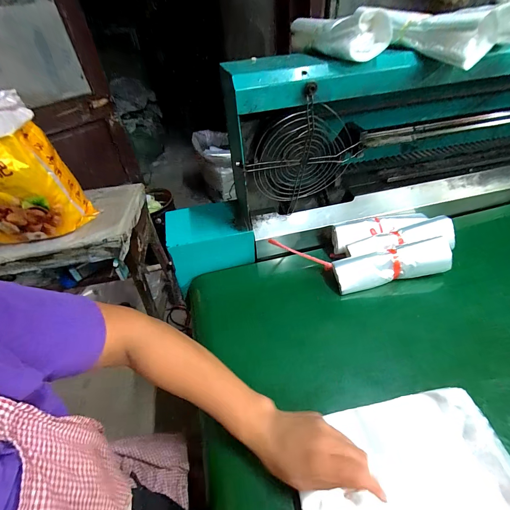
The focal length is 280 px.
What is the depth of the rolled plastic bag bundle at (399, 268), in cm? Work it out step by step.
Edge pixels: (335, 278), (452, 251)
Physical span ≈ 22.4 cm
Span in the image = √((452 − 335)² + (278 − 251)²) = 120 px
Distance from the camera = focal length × physical span / span in the image = 280 × 22.4 / 120 = 52.3 cm
